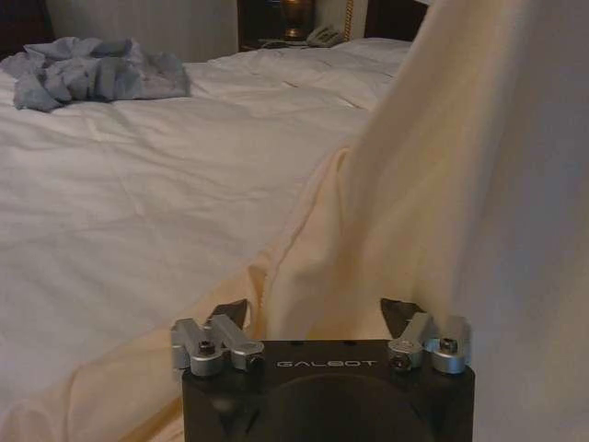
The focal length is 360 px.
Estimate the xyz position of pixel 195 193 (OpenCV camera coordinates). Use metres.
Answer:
(-0.142, -0.045, 0.512)

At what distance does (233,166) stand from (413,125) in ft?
1.50

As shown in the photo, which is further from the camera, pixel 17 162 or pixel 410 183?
pixel 17 162

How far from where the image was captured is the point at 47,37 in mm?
2296

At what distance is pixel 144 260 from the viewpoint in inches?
14.73

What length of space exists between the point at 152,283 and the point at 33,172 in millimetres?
320

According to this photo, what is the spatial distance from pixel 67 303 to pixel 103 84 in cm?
74.9

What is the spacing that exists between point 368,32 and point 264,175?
1.94 meters

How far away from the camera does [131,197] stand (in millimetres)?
480

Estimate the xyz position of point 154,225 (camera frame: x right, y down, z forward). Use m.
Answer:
(-0.169, -0.001, 0.430)

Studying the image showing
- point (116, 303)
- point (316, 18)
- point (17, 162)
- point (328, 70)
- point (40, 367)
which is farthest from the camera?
point (316, 18)

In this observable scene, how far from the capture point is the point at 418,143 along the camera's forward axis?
0.580 ft

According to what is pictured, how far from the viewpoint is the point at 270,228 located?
17.38 inches

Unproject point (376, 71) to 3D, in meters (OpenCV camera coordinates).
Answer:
(0.245, -0.469, 1.097)

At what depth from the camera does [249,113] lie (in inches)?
33.66

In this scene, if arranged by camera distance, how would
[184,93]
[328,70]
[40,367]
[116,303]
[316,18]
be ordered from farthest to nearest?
[316,18], [328,70], [184,93], [116,303], [40,367]

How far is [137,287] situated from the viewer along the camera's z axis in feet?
1.11

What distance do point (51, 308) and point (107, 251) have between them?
0.277 ft

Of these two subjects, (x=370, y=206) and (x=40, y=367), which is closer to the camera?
(x=370, y=206)

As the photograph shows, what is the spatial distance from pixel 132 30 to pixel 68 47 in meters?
2.42

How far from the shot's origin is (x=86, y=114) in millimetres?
761

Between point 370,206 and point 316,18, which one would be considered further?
point 316,18

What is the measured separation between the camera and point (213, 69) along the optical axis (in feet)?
4.70
